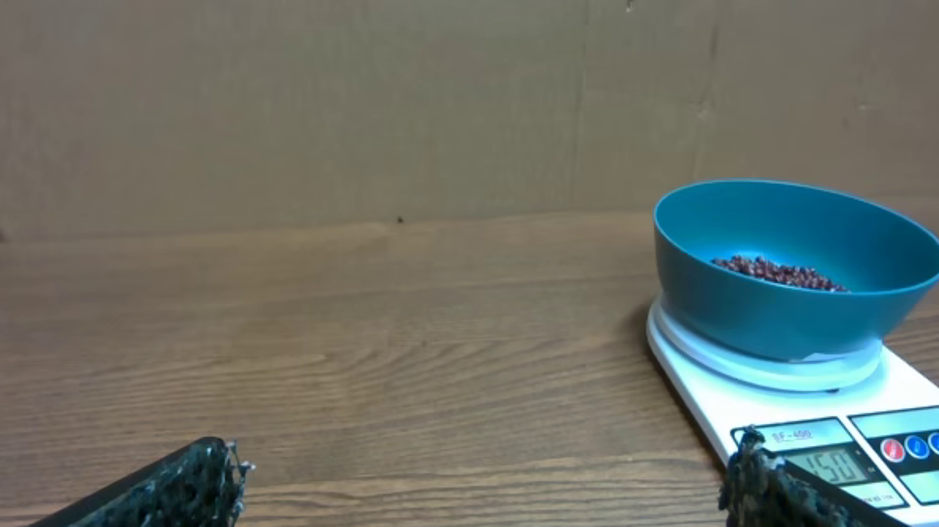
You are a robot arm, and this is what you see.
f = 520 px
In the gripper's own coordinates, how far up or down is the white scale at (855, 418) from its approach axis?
Down 12.5 cm
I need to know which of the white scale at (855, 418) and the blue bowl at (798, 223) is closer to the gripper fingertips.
The white scale
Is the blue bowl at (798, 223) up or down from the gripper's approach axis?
Down
